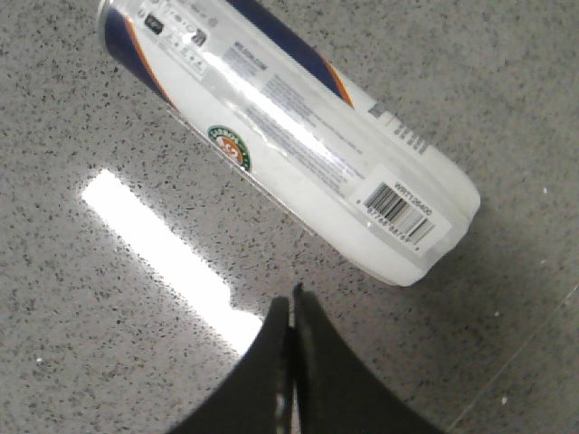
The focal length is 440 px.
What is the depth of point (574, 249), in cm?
27.4
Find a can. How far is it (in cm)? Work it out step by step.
Location: (314, 142)
Edges: (240, 170), (328, 62)
Size in the image = √((328 - 240)² + (170 - 62)²) = 139 px
Real size ≈ 6.8 cm
Distance = focal length × real size / size in the image = 440 × 6.8 / 139 = 21.5 cm
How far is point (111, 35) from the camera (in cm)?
21.1
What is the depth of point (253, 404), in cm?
6.8
